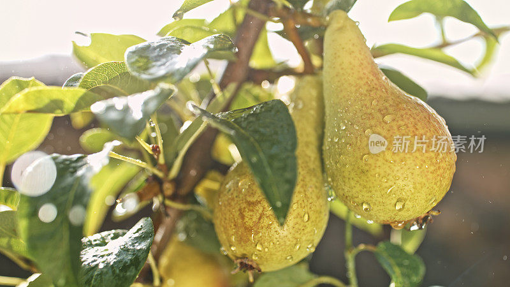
Determine the physical width of the green pear at pixel (374, 125). Use inches. Answer in JSON. -> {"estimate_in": 2.2}
How wide does the thin twig at pixel (298, 44) measure in inches? Answer in JSON. -> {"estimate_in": 0.2}
If you measured the green pear at pixel (374, 125) with a tape, what would you get along its longest side in inches? Answer in JSON. -> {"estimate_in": 3.9}
Tell me the distance from the viewpoint to the green stem at pixel (138, 163). Use inches. Answer in JSON. -> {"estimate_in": 11.0}
From the camera's point of view, which is nearer: the thin twig at pixel (298, 44) or the green pear at pixel (374, 125)? Answer in JSON. -> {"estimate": "green pear"}
